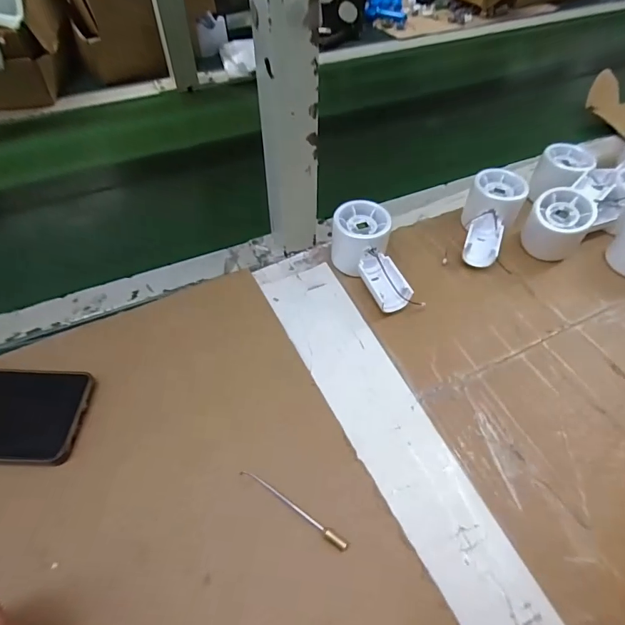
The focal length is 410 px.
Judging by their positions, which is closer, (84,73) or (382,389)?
(382,389)

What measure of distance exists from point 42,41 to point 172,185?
31.5 cm

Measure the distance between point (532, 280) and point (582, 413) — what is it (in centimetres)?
15.3

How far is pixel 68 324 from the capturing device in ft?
1.34

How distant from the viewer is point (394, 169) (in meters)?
0.69

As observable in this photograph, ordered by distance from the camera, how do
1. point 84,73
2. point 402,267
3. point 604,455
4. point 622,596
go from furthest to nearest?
point 84,73
point 402,267
point 604,455
point 622,596

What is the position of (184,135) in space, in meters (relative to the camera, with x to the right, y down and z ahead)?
(-0.321, -0.443, 1.036)

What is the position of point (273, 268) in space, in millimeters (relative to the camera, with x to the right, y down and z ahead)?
(-43, -49, 458)

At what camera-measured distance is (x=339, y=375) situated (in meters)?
0.37

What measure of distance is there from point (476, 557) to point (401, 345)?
0.18m

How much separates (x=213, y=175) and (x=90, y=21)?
1.132ft

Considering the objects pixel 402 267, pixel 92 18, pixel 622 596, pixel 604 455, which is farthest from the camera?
pixel 92 18

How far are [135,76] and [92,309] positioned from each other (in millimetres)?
503

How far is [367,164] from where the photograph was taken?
26.92 inches

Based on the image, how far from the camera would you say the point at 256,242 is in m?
0.48

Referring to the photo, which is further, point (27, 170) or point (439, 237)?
point (27, 170)

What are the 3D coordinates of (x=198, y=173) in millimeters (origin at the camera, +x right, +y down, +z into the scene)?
(-252, -308, 916)

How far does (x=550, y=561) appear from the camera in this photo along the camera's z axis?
0.944ft

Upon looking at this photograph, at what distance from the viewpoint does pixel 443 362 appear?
0.38m

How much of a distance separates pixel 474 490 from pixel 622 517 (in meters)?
0.10

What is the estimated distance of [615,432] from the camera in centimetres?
34.3

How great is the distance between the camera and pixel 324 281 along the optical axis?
1.448ft
